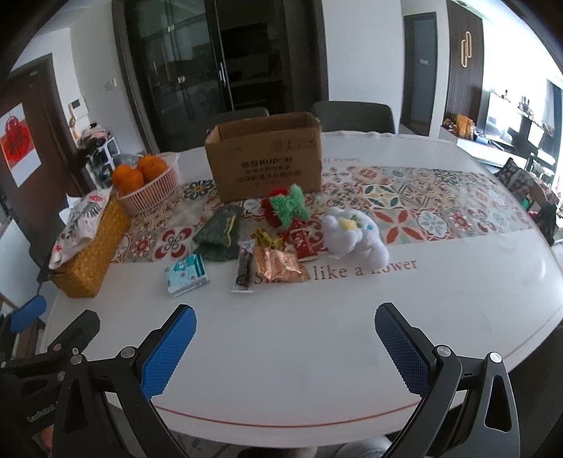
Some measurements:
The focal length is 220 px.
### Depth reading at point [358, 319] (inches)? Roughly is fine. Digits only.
11

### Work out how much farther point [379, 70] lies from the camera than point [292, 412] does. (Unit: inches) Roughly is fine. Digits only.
35

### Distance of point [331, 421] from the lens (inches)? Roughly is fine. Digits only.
7

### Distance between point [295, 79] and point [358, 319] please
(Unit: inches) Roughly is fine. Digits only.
70

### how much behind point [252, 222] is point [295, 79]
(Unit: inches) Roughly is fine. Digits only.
37

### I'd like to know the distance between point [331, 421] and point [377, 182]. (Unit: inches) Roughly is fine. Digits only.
20

